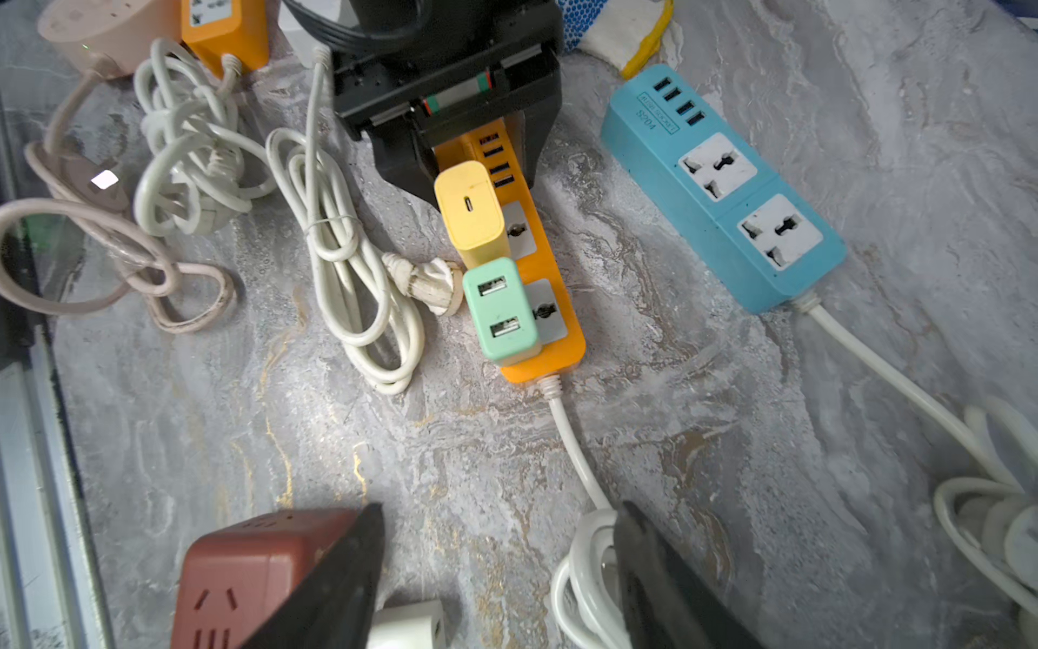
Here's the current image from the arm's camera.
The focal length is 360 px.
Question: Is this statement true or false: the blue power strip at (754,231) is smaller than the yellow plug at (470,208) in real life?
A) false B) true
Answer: A

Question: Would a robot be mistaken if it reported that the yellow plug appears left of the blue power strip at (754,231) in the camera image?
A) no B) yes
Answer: A

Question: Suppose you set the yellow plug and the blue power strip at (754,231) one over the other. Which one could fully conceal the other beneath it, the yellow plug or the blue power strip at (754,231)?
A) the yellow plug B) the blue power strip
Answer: B

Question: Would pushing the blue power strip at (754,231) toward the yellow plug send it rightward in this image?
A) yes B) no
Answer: B

